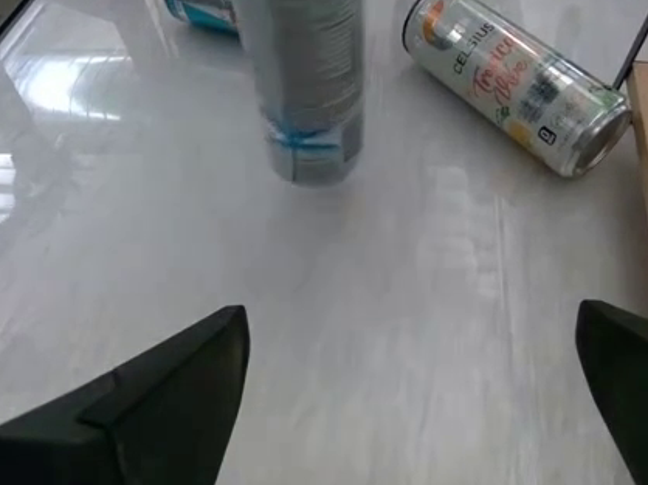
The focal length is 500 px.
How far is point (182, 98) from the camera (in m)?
0.373
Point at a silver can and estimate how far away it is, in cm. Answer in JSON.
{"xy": [518, 79], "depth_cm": 30.1}
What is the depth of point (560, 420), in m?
0.243
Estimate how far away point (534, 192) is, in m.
0.318
